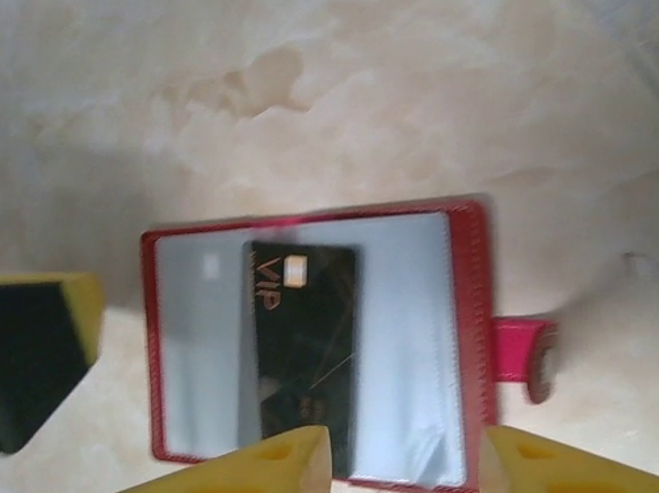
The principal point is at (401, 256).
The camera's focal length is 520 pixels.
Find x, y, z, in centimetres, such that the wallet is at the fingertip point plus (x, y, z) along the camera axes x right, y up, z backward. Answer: (0.7, -1.9, -9.5)
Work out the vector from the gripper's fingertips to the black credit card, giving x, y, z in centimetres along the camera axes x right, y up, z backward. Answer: (-4.0, 2.4, -11.3)
